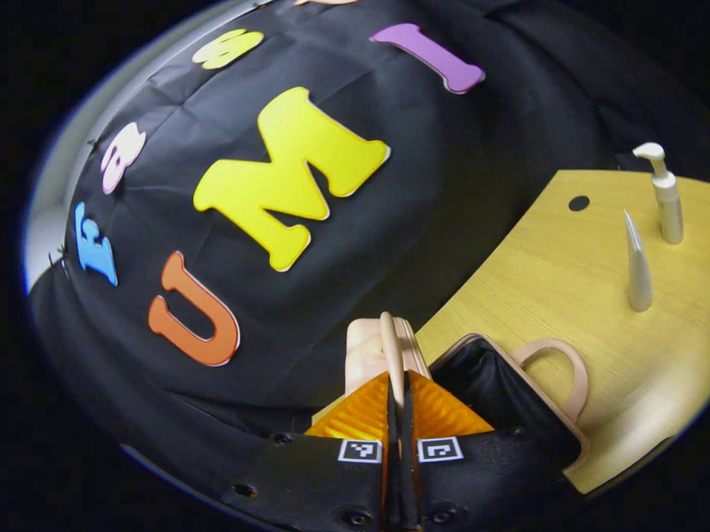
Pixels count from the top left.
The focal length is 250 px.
Is the black cloth wall located at (341, 280) less than 100 cm away from where the picture was taken? Reply YES or NO. YES
The wooden table located at (571, 295) — depth? Report lengths in centimeters. ~27 cm
Report the depth value at the point at (573, 234). Report lengths in centimeters. ~33 cm
The point at (213, 274) is how far from the camera? Report lengths in centimeters. ~46 cm
